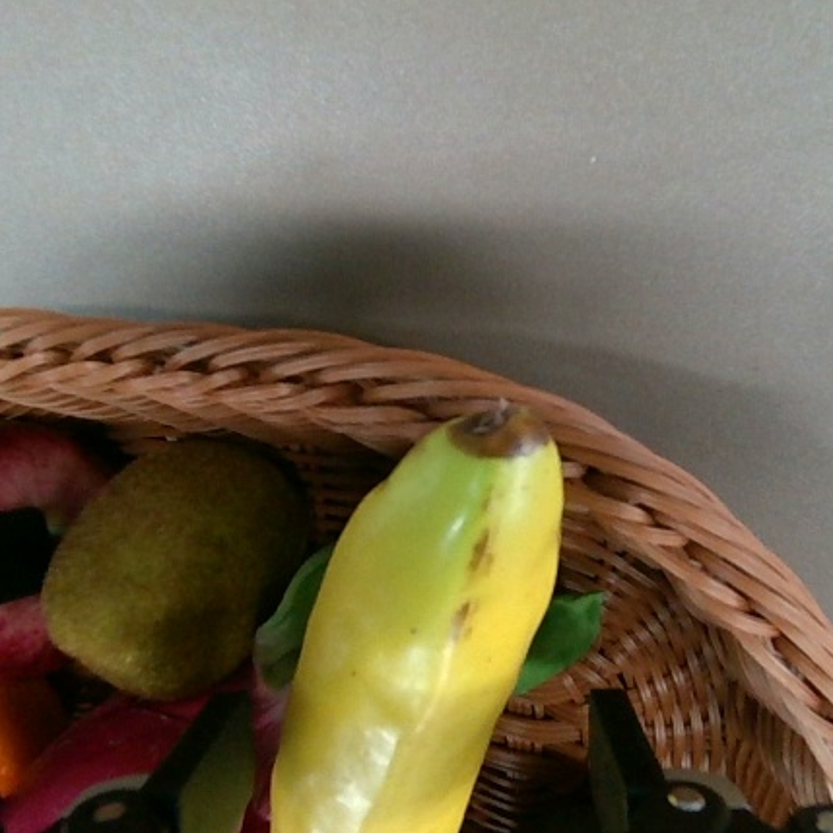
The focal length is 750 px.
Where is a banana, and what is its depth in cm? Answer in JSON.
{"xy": [406, 672], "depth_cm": 12.2}
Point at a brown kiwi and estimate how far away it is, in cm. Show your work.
Location: (173, 558)
Edges: (103, 680), (242, 442)
Size in the image = √((242 − 103)² + (680 − 442)²) = 276 px
Actual size ≈ 6.8 cm
Distance from the camera = focal length × actual size / size in the image = 750 × 6.8 / 276 = 18.5 cm
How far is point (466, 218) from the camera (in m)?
0.197
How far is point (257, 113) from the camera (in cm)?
20.4
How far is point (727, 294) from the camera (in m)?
0.185
